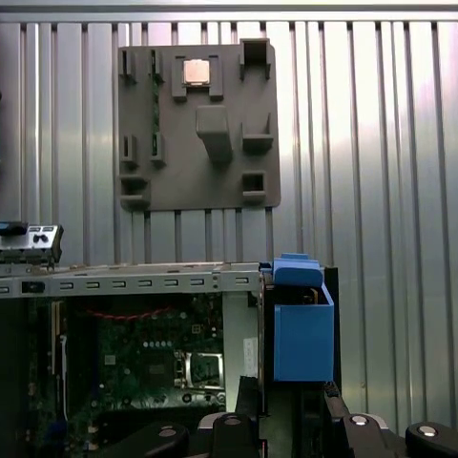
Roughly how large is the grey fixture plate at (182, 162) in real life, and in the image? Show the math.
Actual size ≈ 21.2 cm
Edge pixels: (195, 46), (200, 208)
Size in pixels = sqrt((200 - 195)^2 + (208 - 46)^2) = 162 px
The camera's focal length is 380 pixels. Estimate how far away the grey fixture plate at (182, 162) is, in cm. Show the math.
Distance = focal length * actual size / size in pixels = 380 * 21.2 / 162 = 49.7 cm
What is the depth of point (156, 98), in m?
0.482
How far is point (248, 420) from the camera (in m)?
0.112
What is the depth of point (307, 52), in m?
0.510
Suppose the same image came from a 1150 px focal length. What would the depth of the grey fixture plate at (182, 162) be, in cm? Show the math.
Distance = focal length * actual size / size in pixels = 1150 * 21.2 / 162 = 150.5 cm
